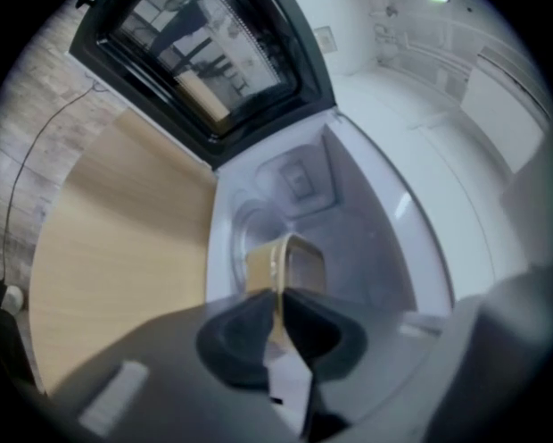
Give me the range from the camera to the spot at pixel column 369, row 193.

The camera is 11.1cm from the spot at pixel column 369, row 193.

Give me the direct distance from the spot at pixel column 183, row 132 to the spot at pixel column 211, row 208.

I'd say 13.0cm.

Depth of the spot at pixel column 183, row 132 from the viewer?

Looks like 15.6cm.

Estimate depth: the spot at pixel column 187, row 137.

Around 16.4cm.

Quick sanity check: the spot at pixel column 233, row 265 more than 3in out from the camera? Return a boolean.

true

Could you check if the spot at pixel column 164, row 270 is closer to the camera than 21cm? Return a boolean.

true

